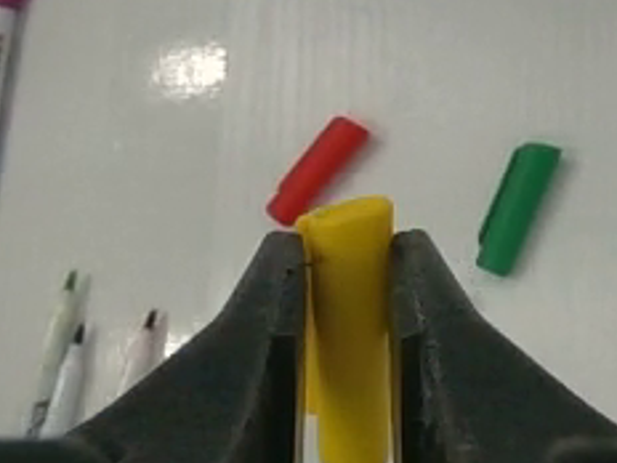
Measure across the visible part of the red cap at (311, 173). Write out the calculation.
Actual span ≈ 4.0 cm
Edges: (273, 218), (355, 123)
Span in the image = sqrt((355 - 273)^2 + (218 - 123)^2) = 125 px
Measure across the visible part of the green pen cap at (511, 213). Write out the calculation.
Actual span ≈ 4.1 cm
Edges: (487, 270), (542, 144)
Span in the image = sqrt((542 - 487)^2 + (270 - 144)^2) = 137 px
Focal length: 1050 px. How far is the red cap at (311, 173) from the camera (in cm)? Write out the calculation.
Distance = focal length * actual span / span in the image = 1050 * 4.0 / 125 = 33.6 cm
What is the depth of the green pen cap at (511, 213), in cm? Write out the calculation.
Distance = focal length * actual span / span in the image = 1050 * 4.1 / 137 = 31.4 cm
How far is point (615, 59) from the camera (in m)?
0.318
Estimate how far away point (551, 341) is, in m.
0.308
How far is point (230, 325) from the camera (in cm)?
10.6
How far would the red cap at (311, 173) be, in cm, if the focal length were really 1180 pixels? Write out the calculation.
Distance = focal length * actual span / span in the image = 1180 * 4.0 / 125 = 37.8 cm
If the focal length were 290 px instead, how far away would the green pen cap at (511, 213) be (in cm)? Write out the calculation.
Distance = focal length * actual span / span in the image = 290 * 4.1 / 137 = 8.7 cm
